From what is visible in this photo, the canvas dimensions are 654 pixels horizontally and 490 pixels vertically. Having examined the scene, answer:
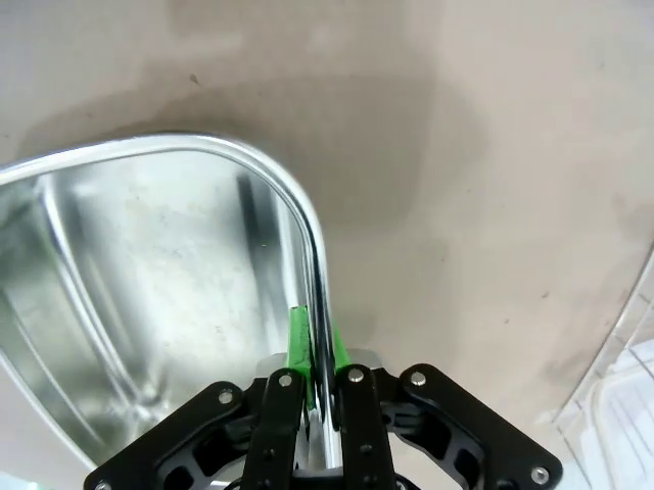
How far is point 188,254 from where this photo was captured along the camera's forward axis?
0.148 m

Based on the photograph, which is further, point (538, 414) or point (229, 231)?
point (538, 414)

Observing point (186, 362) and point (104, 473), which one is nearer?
point (104, 473)

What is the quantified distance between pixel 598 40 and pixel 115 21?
0.192m

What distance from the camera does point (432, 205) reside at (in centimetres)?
14.5

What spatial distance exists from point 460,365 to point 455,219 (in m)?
0.098

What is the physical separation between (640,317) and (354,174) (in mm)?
253

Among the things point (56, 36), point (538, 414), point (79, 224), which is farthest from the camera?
point (538, 414)

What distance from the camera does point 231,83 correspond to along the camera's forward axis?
0.114 metres

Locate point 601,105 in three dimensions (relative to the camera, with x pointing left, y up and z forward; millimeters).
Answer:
(-125, 66, 126)

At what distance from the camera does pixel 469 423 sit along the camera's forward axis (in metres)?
0.081

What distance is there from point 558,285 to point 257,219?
162mm

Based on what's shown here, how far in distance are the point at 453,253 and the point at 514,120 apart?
0.064m

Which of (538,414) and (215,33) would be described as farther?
(538,414)

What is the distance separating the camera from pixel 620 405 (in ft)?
0.592

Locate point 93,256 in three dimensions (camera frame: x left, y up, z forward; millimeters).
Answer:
(104, -2, 143)

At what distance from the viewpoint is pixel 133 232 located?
14.0 cm

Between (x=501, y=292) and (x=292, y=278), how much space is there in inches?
4.14

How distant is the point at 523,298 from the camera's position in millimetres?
179

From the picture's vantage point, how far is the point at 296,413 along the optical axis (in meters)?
0.088

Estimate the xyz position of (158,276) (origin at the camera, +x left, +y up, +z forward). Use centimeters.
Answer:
(7.4, -1.1, 15.2)

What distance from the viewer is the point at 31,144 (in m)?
0.112

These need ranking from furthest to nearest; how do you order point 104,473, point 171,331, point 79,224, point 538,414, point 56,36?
point 538,414, point 171,331, point 79,224, point 56,36, point 104,473
